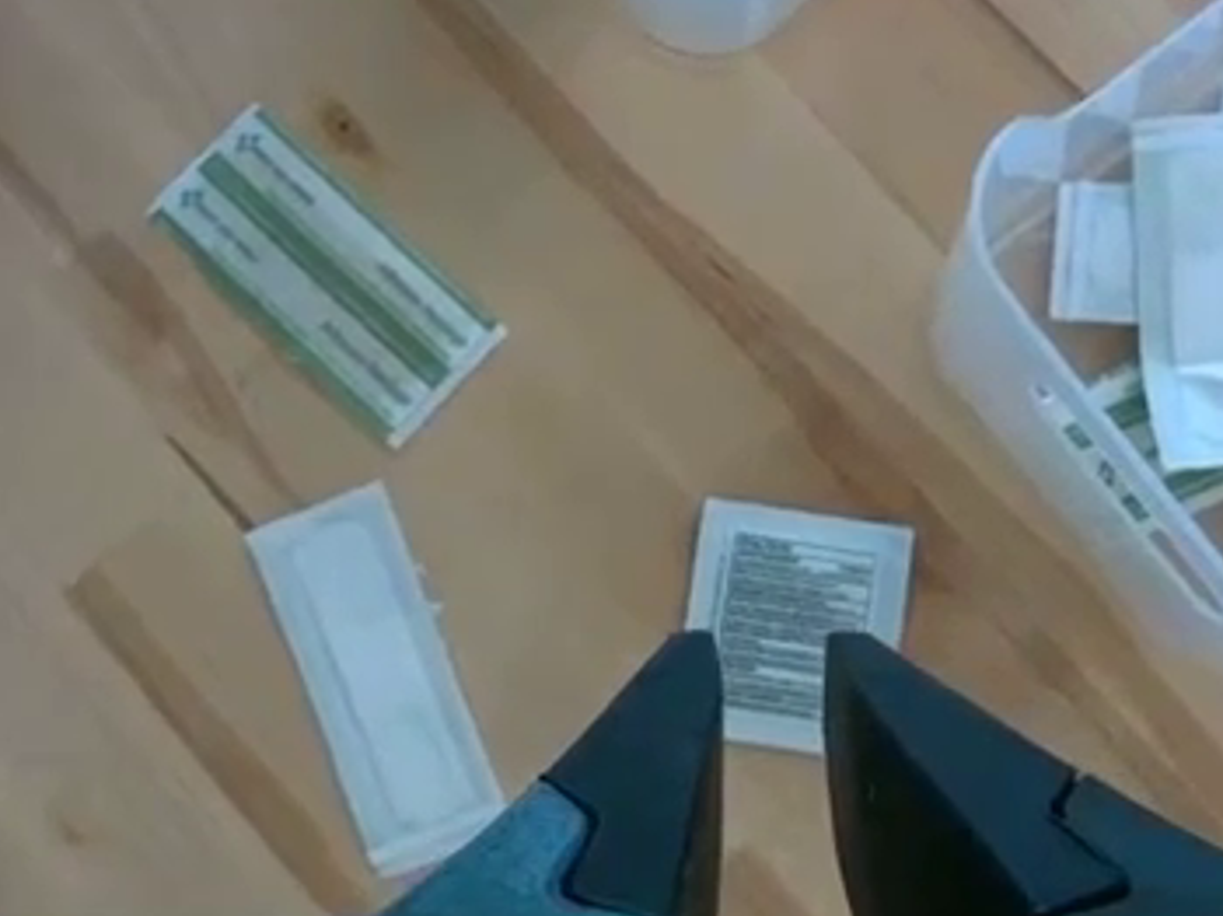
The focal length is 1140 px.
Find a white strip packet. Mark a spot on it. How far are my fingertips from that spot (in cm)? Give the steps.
Where the fingertips would meet: at (796, 692), depth ≈ 10.9 cm
White strip packet: at (330, 554), depth ≈ 27.5 cm
Forward = object depth - fingertip depth = 27.5 - 10.9 = 16.6 cm
Right of the fingertips ≈ -9.7 cm
Down from the fingertips ≈ -0.5 cm
Total distance = √(forward² + right² + down²) = √(16.6² + (-9.7)² + (-0.5)²) = 19.2 cm
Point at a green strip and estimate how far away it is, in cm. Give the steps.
Position in the image: (228, 180)
Opposite edges: (209, 158), (443, 379)
Size in the image = √((443 - 209)² + (379 - 158)²) = 322 px
Actual size ≈ 8.2 cm
Distance from the camera = focal length × actual size / size in the image = 1140 × 8.2 / 322 = 29.0 cm
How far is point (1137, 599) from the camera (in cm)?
27.2
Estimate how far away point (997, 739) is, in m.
0.082
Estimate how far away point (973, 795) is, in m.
0.074
